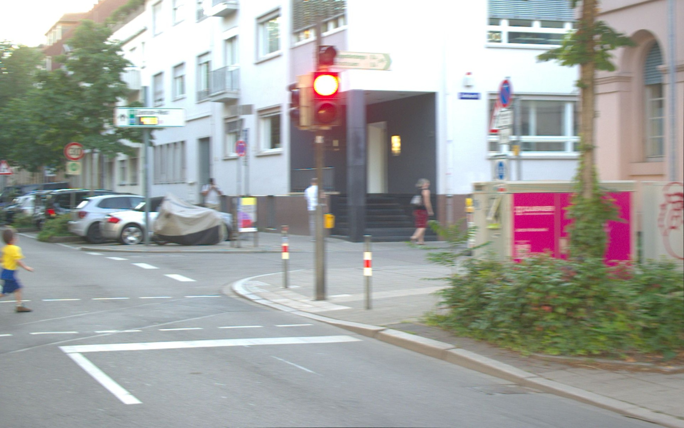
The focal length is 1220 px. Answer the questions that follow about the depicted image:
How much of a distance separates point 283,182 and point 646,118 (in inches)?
770

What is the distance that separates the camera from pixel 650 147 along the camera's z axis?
2094 centimetres

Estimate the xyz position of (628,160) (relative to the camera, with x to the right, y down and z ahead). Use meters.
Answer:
(4.98, -0.85, 21.07)

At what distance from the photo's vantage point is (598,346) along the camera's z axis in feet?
35.5

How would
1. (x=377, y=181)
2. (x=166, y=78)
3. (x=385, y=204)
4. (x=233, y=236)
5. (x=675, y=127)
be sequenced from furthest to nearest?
(x=166, y=78) > (x=377, y=181) > (x=385, y=204) > (x=233, y=236) > (x=675, y=127)

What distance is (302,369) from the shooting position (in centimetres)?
1112

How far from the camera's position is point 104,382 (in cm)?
1023

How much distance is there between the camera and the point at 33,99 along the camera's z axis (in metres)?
60.4

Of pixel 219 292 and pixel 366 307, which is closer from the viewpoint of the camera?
pixel 366 307

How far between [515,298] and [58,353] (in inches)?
178

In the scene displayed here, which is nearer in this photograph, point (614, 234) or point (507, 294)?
point (507, 294)

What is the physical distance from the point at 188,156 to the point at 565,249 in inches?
1578

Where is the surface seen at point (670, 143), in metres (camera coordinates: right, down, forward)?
(5.71, -1.13, 21.05)

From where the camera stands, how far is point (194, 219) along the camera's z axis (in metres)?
31.7

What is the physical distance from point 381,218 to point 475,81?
4797 millimetres

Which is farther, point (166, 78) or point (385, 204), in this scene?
point (166, 78)

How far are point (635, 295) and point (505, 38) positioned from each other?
78.1 ft

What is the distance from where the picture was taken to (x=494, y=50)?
33.7 m

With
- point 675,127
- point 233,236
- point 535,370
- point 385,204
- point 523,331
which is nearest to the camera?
point 535,370

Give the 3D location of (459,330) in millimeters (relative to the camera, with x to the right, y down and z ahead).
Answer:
(1253, 1257, 12760)

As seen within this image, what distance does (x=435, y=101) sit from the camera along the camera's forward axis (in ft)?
112

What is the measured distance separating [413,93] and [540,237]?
806 inches

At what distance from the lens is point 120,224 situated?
33.9 meters
